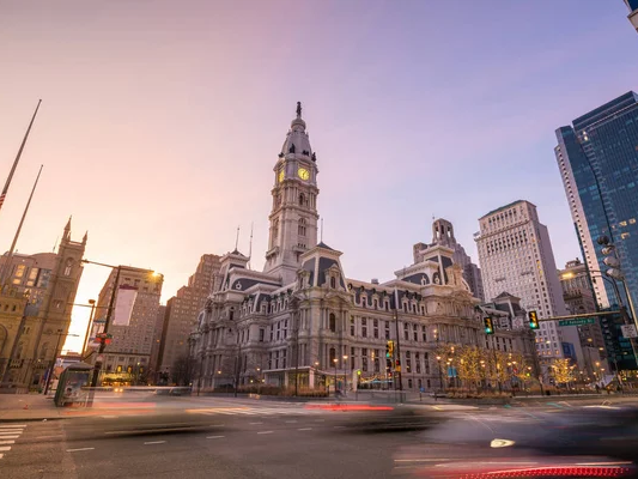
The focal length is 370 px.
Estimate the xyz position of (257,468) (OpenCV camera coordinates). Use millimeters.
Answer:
(-1363, 5197, 8504)

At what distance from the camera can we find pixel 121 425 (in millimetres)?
16744

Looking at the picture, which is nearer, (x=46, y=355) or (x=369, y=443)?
(x=369, y=443)

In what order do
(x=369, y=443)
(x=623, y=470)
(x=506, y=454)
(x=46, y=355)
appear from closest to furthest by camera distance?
1. (x=623, y=470)
2. (x=506, y=454)
3. (x=369, y=443)
4. (x=46, y=355)

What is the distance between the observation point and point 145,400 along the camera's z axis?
3990 cm

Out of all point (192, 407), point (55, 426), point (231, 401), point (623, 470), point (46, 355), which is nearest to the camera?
point (623, 470)

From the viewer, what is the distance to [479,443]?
11570 millimetres

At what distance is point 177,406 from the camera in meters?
31.4

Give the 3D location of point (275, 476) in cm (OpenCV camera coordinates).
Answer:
(-88, 493, 781)

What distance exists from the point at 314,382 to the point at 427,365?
31.2m

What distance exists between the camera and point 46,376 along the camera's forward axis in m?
64.1

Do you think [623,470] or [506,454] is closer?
[623,470]

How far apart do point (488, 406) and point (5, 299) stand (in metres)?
88.5

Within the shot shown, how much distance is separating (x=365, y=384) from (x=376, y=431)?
174ft

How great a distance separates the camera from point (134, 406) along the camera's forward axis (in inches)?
1152

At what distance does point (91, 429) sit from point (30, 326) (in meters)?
84.3

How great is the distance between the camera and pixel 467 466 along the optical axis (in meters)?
8.26

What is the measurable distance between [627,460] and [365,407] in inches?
1054

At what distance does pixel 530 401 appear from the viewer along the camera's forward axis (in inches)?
1690

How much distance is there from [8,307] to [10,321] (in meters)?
2.96

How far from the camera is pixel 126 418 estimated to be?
20.1m

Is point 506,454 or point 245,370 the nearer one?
point 506,454

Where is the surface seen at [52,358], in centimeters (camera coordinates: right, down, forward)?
(-5442, 2446, 7871)
